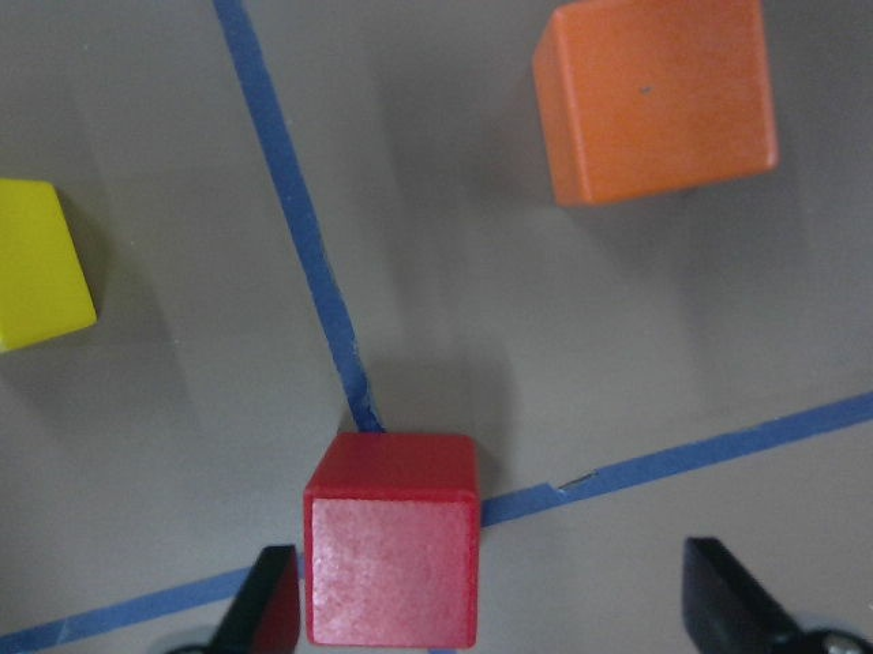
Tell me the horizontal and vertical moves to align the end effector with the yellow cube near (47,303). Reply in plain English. Jog 0.131 m to the left and 0.061 m up.
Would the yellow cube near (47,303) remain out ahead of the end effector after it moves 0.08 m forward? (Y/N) N
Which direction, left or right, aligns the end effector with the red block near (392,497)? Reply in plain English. Looks like left.
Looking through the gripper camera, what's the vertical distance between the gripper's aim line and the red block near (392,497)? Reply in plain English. The red block near (392,497) is 0.008 m up.
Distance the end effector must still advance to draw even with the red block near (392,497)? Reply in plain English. Close to 0.016 m.
